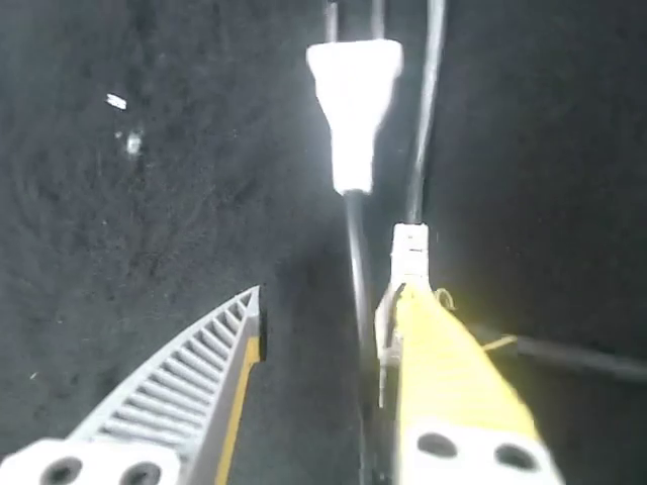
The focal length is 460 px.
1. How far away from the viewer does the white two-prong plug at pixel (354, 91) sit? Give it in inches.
4.7 in
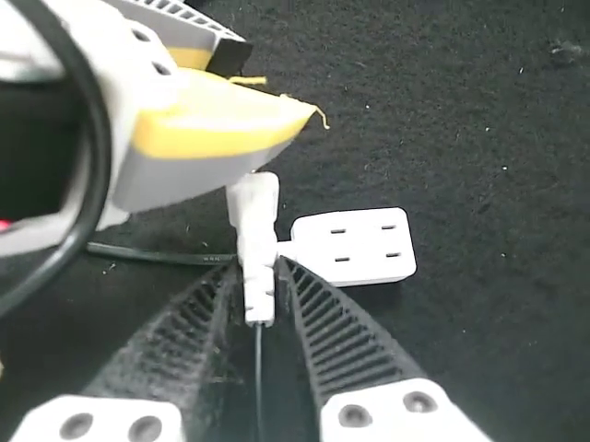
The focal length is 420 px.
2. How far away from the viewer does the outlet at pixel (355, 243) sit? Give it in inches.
6.8 in
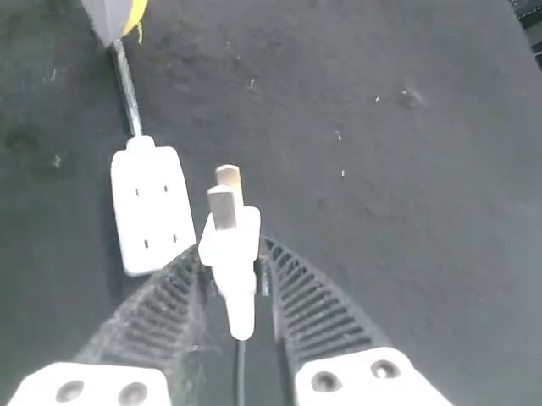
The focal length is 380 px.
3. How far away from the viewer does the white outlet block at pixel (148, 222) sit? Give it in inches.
6.4 in
